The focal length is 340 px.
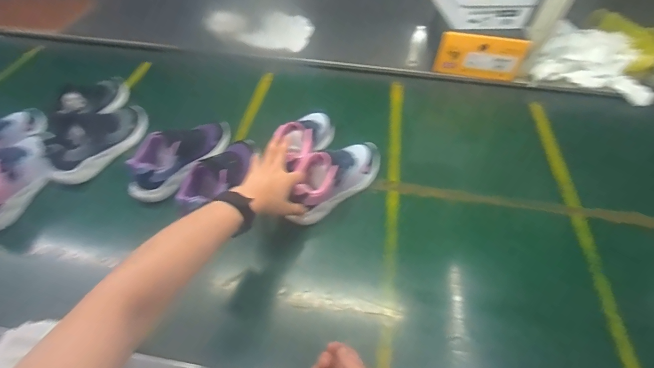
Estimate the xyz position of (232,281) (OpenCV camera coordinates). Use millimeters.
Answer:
(-170, 174, 614)

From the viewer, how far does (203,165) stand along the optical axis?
607mm

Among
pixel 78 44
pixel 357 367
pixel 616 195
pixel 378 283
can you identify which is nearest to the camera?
pixel 357 367

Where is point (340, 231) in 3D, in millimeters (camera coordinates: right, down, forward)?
(25, 89, 635)

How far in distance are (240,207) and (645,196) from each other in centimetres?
92.0

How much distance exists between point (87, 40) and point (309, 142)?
0.852m

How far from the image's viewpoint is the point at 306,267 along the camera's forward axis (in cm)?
62.6

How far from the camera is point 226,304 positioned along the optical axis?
2.004ft

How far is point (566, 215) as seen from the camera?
0.626 meters

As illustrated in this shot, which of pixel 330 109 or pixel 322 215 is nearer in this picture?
pixel 322 215

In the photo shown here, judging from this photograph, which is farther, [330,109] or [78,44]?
[78,44]

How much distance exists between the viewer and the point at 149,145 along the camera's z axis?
0.648 metres

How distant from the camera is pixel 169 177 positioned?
2.133 feet

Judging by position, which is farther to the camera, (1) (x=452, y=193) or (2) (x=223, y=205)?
(1) (x=452, y=193)

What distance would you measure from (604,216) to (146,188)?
2.780ft

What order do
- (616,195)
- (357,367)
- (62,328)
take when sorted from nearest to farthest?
(62,328) < (357,367) < (616,195)

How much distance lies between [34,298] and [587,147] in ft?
3.994

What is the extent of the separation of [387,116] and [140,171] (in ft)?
1.851

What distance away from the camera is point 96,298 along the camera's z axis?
30.3 cm

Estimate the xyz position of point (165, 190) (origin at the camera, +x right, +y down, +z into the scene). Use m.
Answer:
(-0.310, 0.012, 0.655)

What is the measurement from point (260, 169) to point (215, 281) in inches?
8.58

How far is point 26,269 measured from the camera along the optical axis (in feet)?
1.839

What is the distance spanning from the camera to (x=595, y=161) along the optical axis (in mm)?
851
